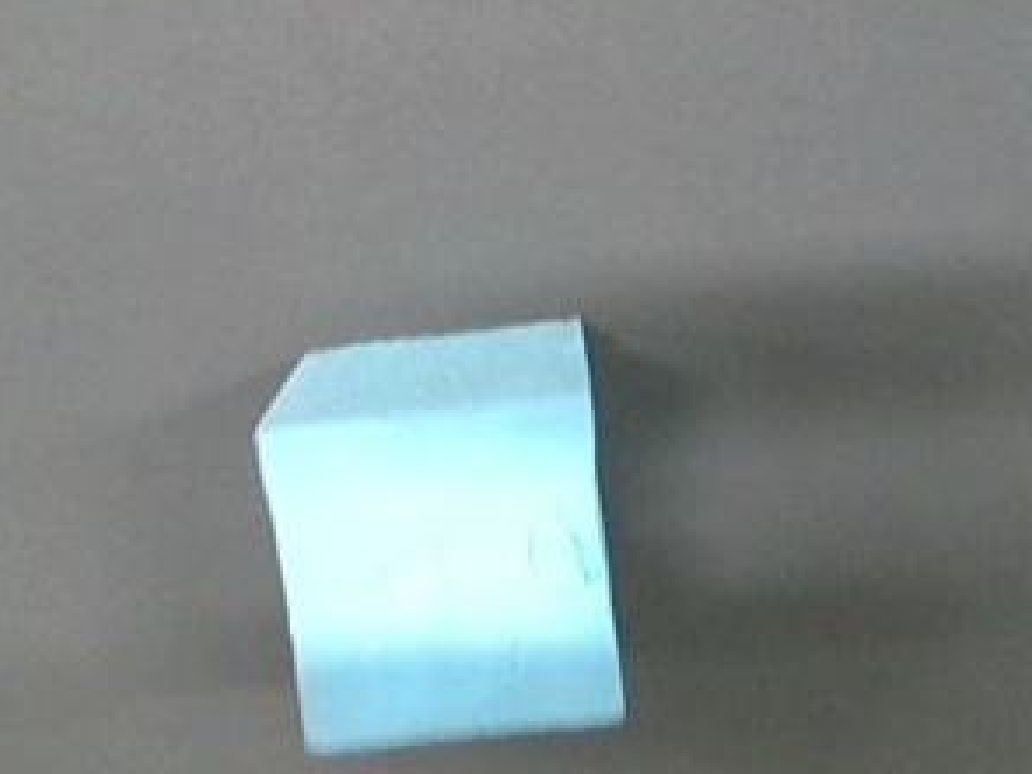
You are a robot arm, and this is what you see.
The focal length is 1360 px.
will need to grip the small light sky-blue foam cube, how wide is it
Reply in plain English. To grasp the small light sky-blue foam cube, the gripper must open about 5.3 centimeters.
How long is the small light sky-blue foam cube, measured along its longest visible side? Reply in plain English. The overall length of the small light sky-blue foam cube works out to 7.6 centimeters.
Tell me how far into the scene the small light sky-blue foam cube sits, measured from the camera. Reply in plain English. From the lens, the small light sky-blue foam cube is about 22.5 centimeters away.
